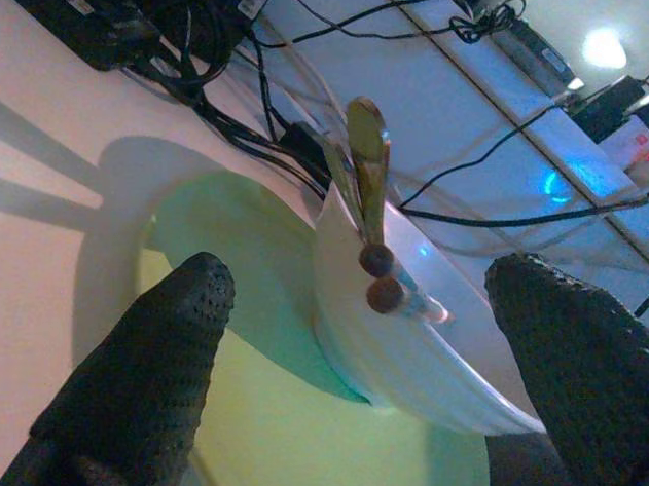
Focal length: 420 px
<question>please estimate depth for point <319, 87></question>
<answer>roughly 498 millimeters</answer>
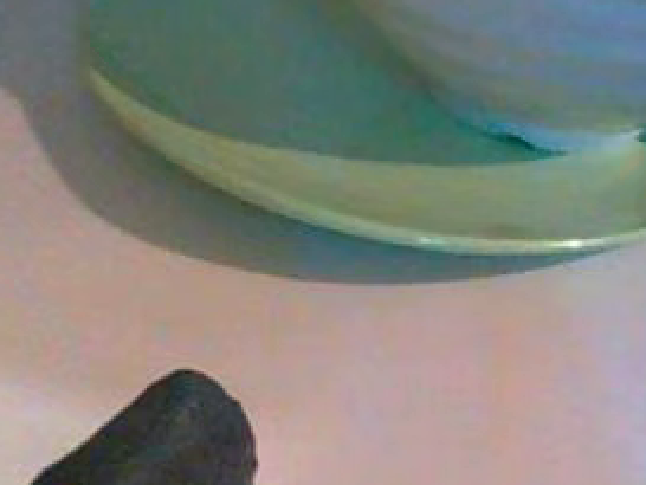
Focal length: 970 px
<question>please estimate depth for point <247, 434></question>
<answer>roughly 99 millimeters</answer>
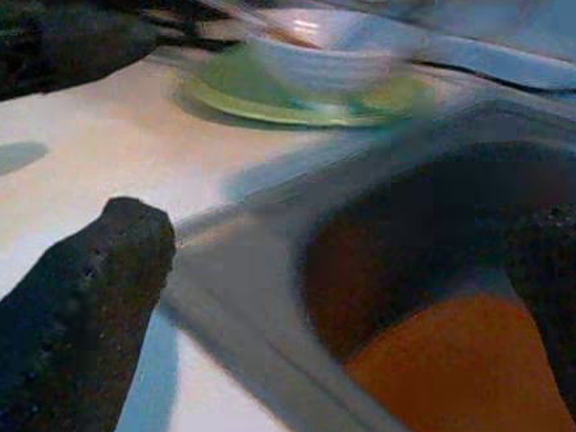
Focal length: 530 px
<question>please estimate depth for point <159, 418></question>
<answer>roughly 200 millimeters</answer>
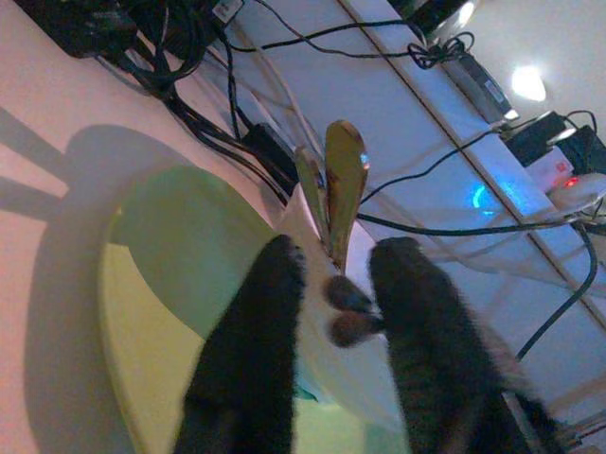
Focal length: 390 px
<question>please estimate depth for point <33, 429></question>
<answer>roughly 103 millimeters</answer>
